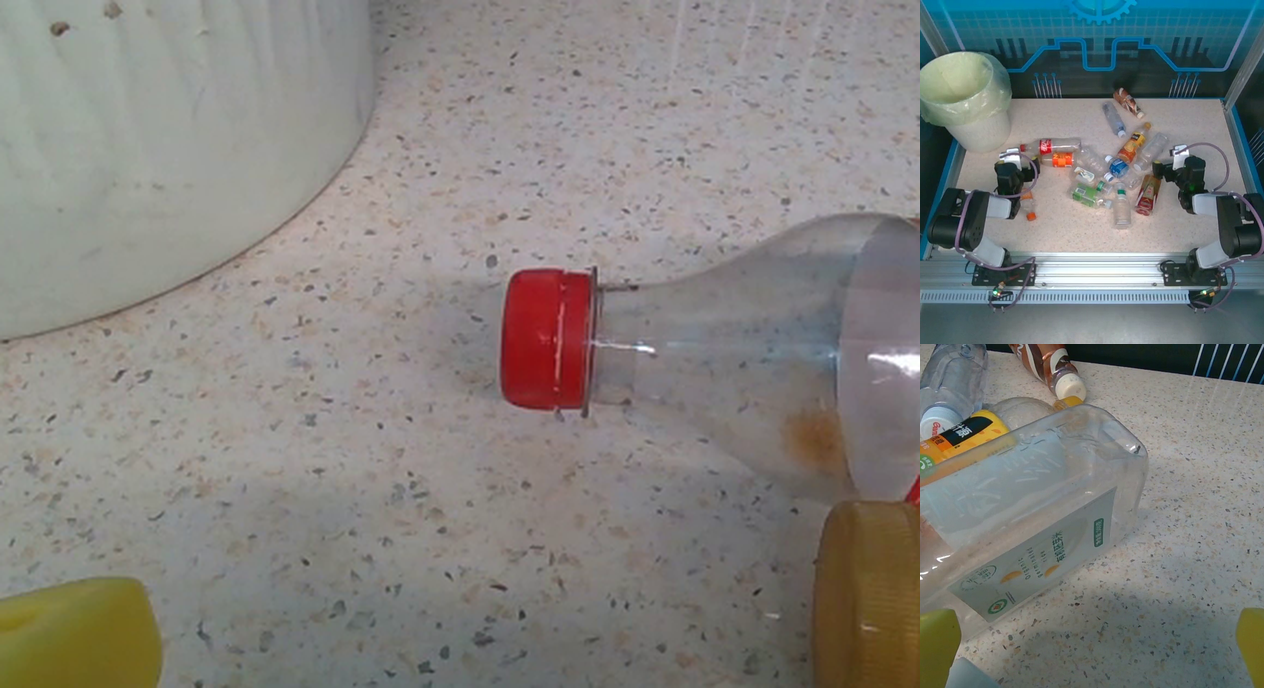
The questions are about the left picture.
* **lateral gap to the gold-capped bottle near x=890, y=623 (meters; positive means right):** 0.050
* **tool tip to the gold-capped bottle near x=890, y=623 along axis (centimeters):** 2.9
